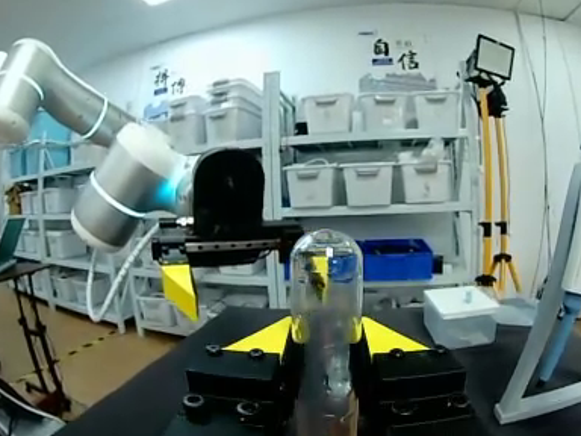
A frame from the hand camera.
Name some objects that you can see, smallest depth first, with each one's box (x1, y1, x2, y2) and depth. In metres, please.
1. white plastic box: [424, 286, 499, 348], 0.438 m
2. white storage bin: [401, 157, 452, 204], 1.683 m
3. blue plastic bin: [359, 239, 433, 282], 1.701 m
4. white storage bin: [340, 162, 395, 206], 1.707 m
5. white storage bin: [412, 91, 460, 132], 1.719 m
6. white storage bin: [284, 164, 337, 207], 1.761 m
7. white metal shelf: [281, 129, 468, 147], 1.788 m
8. white storage bin: [359, 94, 407, 132], 1.791 m
9. white storage bin: [303, 94, 354, 133], 1.796 m
10. white storage bin: [204, 97, 262, 145], 1.876 m
11. white plastic box: [163, 95, 207, 150], 1.943 m
12. white storage bin: [136, 295, 177, 327], 1.952 m
13. white storage bin: [219, 257, 266, 276], 1.961 m
14. white storage bin: [42, 188, 77, 213], 2.147 m
15. white storage bin: [50, 271, 79, 303], 2.183 m
16. white storage bin: [47, 230, 86, 259], 2.197 m

